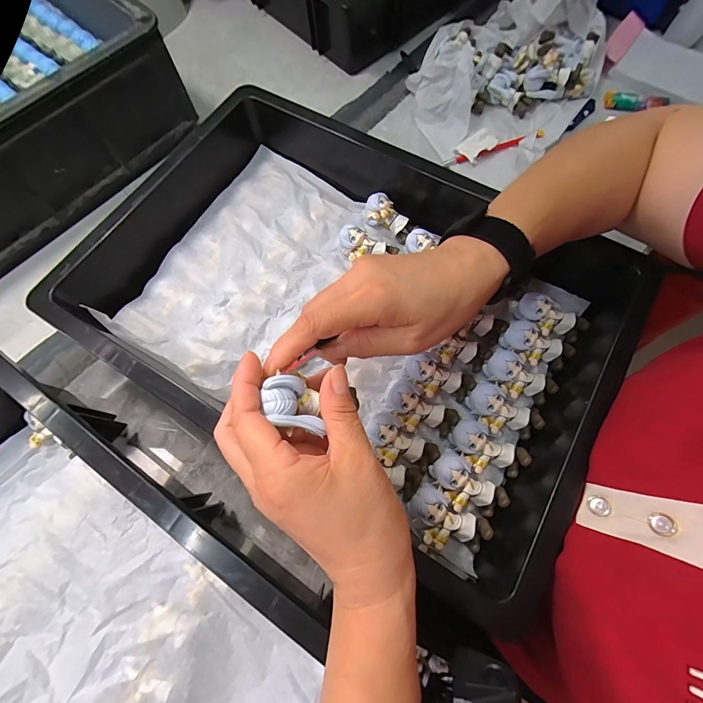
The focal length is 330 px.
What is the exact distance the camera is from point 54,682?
0.23m

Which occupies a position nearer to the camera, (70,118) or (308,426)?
(308,426)

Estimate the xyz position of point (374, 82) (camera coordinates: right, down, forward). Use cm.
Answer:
(3.3, -37.2, 46.0)

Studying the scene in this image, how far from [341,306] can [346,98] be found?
16.54 inches

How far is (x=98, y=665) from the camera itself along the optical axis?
0.24 meters

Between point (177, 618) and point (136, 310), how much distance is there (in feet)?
0.89

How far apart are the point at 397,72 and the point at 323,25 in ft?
0.36

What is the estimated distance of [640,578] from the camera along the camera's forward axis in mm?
176

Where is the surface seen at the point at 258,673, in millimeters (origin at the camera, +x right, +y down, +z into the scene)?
(-70, 244, 252)

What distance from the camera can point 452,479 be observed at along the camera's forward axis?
26.0cm

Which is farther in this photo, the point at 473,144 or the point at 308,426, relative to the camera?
the point at 473,144

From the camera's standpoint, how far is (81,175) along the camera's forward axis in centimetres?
39.3

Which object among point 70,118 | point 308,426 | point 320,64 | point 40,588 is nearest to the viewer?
point 308,426

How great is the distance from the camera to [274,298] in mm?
346

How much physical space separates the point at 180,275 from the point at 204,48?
40.3 cm

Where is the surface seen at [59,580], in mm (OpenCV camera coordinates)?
(-224, 176, 254)

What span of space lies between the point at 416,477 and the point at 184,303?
0.923 ft

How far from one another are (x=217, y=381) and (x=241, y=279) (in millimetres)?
108

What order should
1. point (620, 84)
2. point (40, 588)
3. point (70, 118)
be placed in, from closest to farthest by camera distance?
1. point (40, 588)
2. point (70, 118)
3. point (620, 84)

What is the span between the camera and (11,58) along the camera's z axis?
42.4 cm

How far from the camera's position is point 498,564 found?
25.5cm

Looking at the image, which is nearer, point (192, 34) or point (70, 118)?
point (70, 118)

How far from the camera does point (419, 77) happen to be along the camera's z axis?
41.7cm
